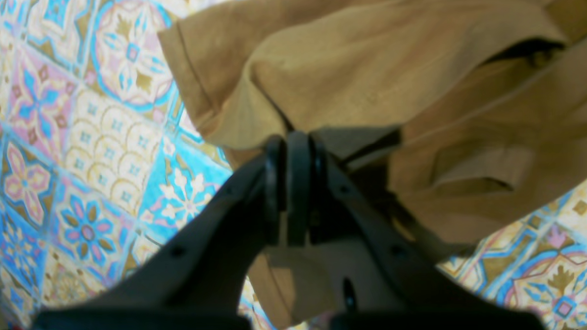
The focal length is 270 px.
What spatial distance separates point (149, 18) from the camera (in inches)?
8.04

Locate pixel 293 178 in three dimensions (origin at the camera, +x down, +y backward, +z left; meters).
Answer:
(0.005, -0.092, 0.000)

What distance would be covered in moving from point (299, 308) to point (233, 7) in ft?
0.698

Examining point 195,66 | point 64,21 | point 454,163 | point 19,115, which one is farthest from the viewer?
point 19,115

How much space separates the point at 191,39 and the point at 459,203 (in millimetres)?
205

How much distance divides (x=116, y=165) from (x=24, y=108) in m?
0.119

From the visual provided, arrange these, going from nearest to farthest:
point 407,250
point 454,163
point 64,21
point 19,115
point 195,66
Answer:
point 407,250
point 454,163
point 195,66
point 64,21
point 19,115

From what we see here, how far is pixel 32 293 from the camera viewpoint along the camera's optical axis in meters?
0.315

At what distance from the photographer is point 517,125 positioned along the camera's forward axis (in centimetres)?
14.4

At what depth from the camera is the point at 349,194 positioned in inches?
3.34

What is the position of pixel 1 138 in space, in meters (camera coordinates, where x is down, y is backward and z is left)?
(-0.028, -0.279, 0.310)

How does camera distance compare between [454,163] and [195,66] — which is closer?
[454,163]

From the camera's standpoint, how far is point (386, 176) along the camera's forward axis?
0.532ft

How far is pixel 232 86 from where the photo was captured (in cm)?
18.1

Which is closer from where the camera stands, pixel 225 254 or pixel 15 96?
pixel 225 254

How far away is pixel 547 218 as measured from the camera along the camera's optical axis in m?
0.162

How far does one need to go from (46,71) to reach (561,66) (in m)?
0.382

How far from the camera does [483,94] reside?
144 mm

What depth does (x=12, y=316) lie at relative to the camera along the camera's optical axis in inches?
13.27

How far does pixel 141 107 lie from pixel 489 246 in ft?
0.915

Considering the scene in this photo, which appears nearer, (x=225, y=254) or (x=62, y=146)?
(x=225, y=254)

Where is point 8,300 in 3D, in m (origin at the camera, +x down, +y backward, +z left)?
(0.174, -0.334, 0.366)

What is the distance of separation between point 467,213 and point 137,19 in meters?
0.272
